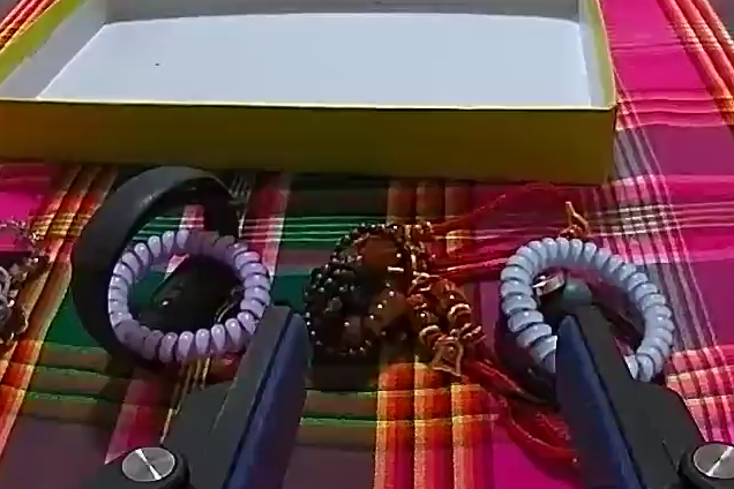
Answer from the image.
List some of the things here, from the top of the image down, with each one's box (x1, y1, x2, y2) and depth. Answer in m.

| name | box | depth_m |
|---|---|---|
| black wristband | [69, 166, 239, 360] | 0.211 |
| brown beaded bracelet | [305, 223, 484, 373] | 0.203 |
| spiral hair tie | [107, 227, 271, 363] | 0.192 |
| spiral hair tie | [500, 238, 675, 382] | 0.185 |

